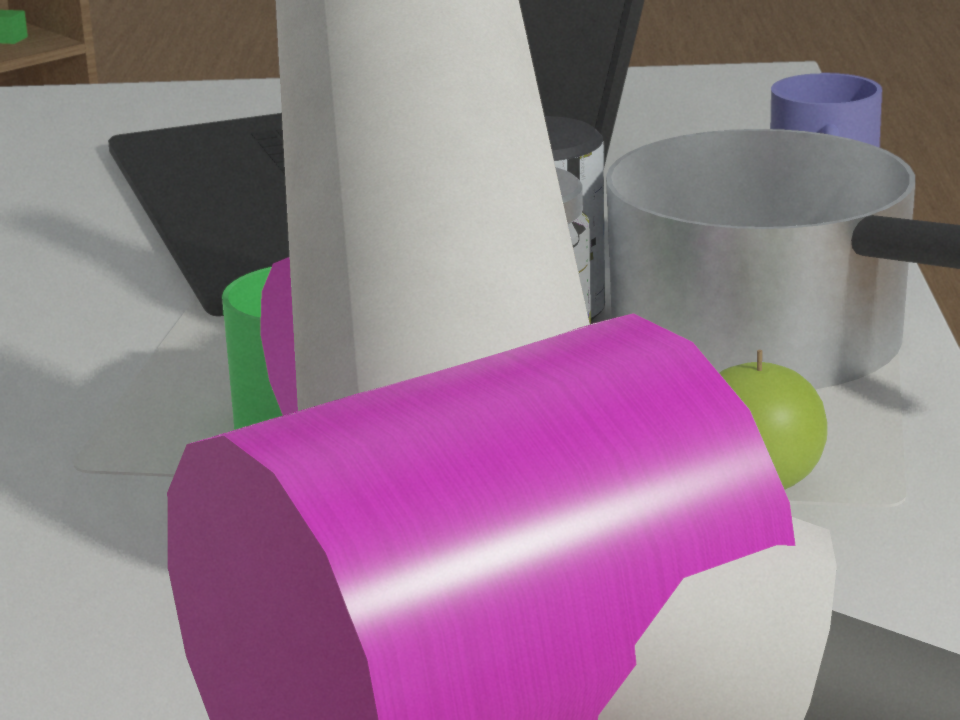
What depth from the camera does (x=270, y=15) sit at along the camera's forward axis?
4.50 metres

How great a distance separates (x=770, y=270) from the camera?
1.09 meters

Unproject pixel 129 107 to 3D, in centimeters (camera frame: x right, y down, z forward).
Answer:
(-27.9, -20.1, 165.4)

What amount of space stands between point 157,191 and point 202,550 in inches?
39.06

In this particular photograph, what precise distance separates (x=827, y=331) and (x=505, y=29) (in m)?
0.55

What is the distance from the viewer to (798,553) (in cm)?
44.8

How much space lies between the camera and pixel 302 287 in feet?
1.71

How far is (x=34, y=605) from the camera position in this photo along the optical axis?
943 millimetres

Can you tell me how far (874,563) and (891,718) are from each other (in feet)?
1.66

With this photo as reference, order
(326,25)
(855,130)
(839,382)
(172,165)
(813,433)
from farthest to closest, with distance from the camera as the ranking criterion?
(172,165)
(855,130)
(839,382)
(813,433)
(326,25)

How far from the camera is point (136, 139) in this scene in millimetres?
1531

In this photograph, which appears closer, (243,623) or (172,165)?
(243,623)

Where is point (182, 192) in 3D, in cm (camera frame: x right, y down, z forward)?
(-20.3, -11.4, 141.8)

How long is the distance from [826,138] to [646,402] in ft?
2.62

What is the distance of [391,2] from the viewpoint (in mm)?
579

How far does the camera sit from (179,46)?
4.30m

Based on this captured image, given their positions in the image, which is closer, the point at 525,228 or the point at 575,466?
the point at 575,466

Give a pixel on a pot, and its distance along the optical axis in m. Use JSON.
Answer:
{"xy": [771, 275], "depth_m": 1.089}
